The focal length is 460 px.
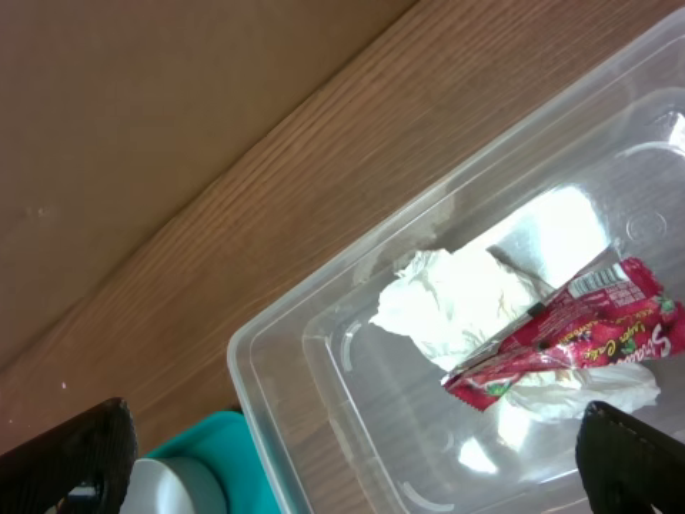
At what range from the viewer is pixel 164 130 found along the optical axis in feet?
1.235

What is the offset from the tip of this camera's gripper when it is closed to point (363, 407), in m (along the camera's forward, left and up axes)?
(0.269, -0.014, -0.084)

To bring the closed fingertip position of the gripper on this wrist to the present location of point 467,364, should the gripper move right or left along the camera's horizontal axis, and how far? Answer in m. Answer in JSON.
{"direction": "right", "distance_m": 0.068}

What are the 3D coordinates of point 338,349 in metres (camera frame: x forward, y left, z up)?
(0.377, 0.003, -0.075)

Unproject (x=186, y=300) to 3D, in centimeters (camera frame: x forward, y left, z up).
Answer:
(47.8, 16.0, -4.5)

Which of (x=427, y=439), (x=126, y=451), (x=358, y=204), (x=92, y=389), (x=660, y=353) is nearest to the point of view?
(x=126, y=451)

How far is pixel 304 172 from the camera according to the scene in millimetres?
412

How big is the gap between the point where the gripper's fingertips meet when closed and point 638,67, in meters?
0.213

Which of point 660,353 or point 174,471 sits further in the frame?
point 174,471

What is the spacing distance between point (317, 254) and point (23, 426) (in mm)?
511

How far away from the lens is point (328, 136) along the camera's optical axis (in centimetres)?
40.2

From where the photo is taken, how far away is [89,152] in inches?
14.31

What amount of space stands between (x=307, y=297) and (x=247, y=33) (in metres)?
0.191

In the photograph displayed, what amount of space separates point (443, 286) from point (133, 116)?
0.260 m

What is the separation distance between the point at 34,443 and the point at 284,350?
0.311 meters

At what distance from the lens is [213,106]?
1.225ft

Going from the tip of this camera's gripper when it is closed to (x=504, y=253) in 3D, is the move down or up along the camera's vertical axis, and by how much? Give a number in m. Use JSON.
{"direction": "up", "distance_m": 0.037}

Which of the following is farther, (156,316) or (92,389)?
(92,389)

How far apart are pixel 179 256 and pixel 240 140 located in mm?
144

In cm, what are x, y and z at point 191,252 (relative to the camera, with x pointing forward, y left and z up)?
(47.8, 15.4, 0.5)

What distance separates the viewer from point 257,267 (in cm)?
43.3

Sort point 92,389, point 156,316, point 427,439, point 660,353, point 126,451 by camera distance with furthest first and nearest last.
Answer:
point 92,389 > point 156,316 > point 427,439 > point 660,353 > point 126,451

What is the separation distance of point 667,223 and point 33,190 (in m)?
0.455

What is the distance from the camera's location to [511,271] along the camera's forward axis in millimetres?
283

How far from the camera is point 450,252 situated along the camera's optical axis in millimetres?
323

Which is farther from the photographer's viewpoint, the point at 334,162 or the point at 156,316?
the point at 156,316

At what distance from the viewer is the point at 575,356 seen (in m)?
0.242
